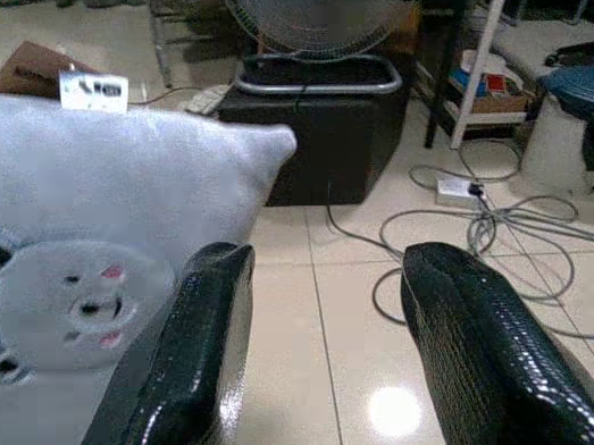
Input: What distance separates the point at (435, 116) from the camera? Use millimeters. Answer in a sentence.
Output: The estimated depth of the point at (435, 116) from the camera is 1400 millimeters.
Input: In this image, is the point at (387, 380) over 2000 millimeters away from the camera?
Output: No
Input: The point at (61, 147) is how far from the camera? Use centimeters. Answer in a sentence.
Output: The point at (61, 147) appears at a camera distance of 22 centimeters.
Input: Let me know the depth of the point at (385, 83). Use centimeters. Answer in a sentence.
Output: The estimated depth of the point at (385, 83) from the camera is 106 centimeters.
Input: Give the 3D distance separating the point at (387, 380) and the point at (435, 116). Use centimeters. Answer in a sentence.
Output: As the crow flies, the point at (387, 380) to the point at (435, 116) is 85 centimeters.
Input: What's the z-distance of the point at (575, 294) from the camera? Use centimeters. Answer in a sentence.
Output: Looking through the camera, the point at (575, 294) is about 101 centimeters away.
